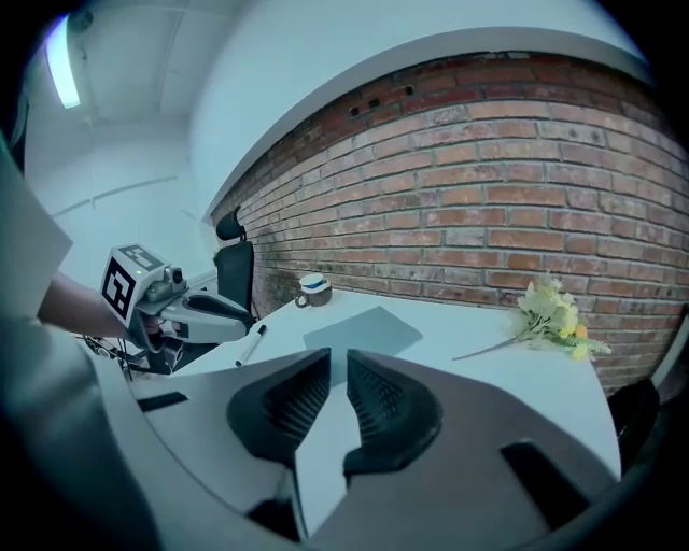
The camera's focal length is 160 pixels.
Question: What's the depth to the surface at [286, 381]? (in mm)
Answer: Close to 62 mm.

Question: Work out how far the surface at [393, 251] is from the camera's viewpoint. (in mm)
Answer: 545 mm or so.

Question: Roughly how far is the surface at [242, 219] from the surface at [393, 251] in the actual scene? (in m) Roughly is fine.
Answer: roughly 1.24 m

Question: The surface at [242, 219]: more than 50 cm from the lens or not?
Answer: yes

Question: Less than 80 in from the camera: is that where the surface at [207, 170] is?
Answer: yes

